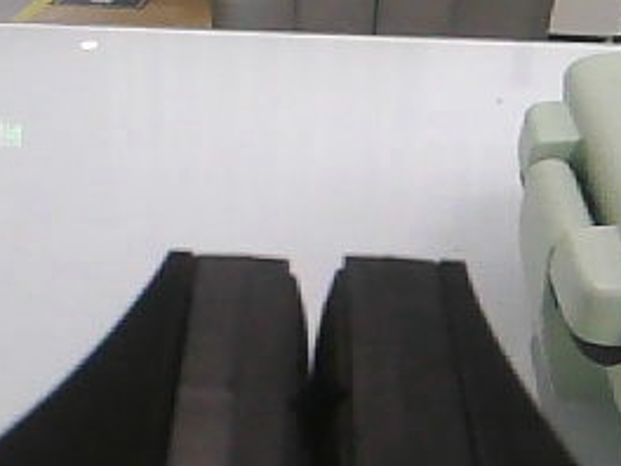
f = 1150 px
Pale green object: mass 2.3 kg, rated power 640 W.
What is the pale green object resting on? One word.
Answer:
Table
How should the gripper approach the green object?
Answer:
Move in slowly from the side and avoid knocking its protruding parts.
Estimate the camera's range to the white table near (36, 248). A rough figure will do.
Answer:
It's about 0.59 m away.
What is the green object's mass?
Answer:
2.3 kg
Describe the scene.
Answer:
A glossy white table fills most of the view, with two dark gripper fingers reaching in from the bottom. A pale green plastic object with rounded edges is partly visible at the right. Grey panels and a brown area can be seen beyond the table's far edge.
